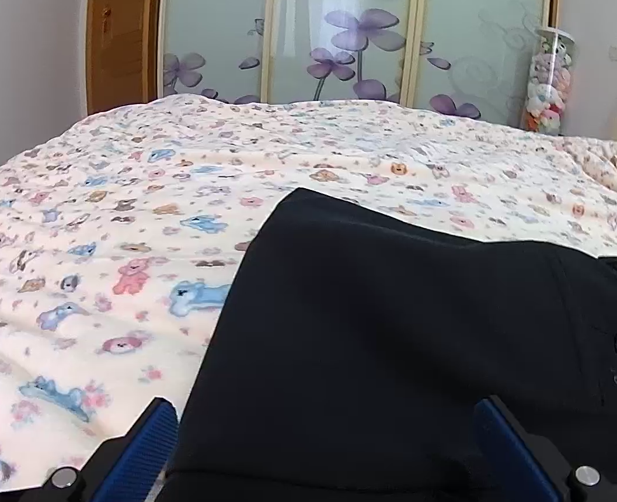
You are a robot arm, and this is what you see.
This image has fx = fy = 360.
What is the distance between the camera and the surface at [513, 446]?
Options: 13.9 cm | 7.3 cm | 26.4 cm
7.3 cm
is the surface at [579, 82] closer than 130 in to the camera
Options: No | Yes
Yes
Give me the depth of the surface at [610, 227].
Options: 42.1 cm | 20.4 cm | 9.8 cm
42.1 cm
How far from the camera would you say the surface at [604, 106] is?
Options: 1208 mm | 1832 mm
1208 mm
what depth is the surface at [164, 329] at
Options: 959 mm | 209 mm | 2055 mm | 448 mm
209 mm
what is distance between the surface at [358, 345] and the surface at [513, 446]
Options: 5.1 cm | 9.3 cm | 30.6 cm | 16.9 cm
9.3 cm
